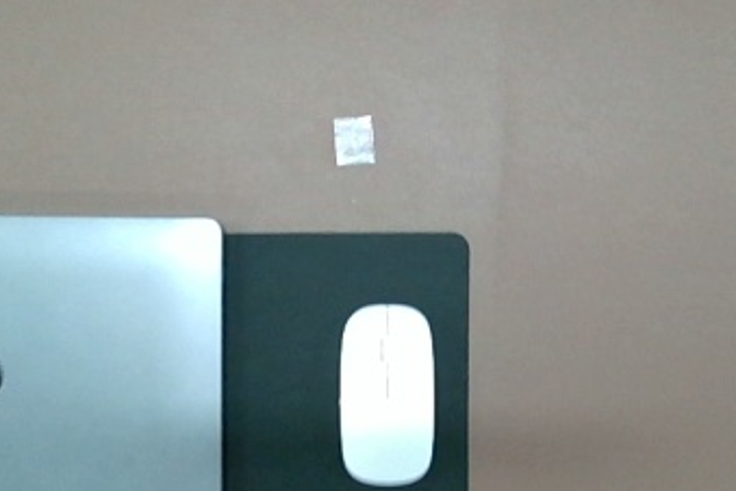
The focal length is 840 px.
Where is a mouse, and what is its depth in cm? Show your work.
Pixel: (385, 342)
Endpoints: (386, 305), (386, 485)
Size in pixels = 485 - 305 = 180 px
Actual size ≈ 11.6 cm
Distance = focal length · actual size / size in pixels = 840 · 11.6 / 180 = 54.1 cm
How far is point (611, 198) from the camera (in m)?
0.52
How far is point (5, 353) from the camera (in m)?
0.52
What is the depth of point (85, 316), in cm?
51.7
